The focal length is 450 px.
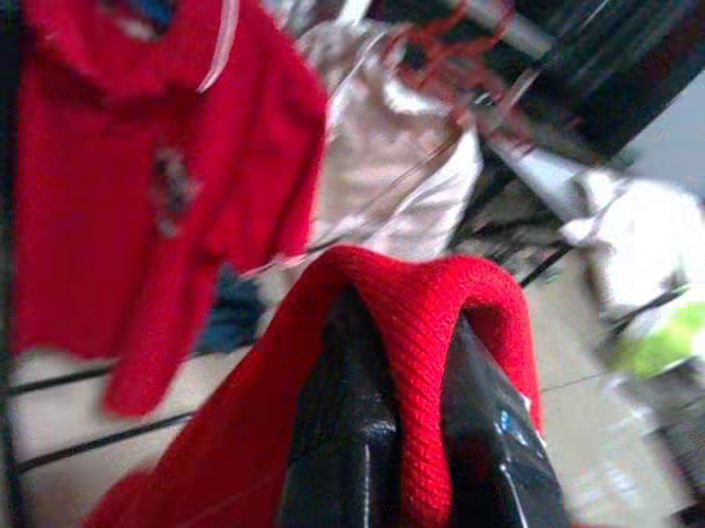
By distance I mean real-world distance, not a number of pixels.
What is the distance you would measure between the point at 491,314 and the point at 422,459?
0.035 metres

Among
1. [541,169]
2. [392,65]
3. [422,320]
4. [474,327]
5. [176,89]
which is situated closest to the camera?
[422,320]

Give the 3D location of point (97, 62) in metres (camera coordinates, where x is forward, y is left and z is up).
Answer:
(0.379, 0.222, 0.172)

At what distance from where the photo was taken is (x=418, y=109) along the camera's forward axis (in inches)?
22.62

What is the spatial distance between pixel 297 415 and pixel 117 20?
414 mm

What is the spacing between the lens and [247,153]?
0.435m

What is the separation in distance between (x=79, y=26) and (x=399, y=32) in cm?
34.7

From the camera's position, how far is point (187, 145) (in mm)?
432

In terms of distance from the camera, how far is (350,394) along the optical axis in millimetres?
59

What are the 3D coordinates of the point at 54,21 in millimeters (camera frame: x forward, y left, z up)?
(352, 240, 192)

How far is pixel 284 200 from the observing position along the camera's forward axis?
17.88 inches

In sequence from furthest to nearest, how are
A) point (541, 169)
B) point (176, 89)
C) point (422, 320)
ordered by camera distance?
point (541, 169) > point (176, 89) > point (422, 320)

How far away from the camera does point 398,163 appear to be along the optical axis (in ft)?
2.042

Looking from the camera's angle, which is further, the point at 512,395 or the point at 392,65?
the point at 392,65

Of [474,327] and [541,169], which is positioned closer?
[474,327]

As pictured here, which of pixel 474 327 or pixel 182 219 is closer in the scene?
pixel 474 327

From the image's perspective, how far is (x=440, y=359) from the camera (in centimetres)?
6.3

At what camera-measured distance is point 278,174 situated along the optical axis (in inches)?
17.36

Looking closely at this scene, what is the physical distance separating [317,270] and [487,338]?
0.120 ft

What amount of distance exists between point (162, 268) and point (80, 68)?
233 mm

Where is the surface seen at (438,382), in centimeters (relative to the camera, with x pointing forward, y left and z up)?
(6.2, -1.1, -1.7)

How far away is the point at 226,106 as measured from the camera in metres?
0.399

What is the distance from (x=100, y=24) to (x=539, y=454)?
1.459ft
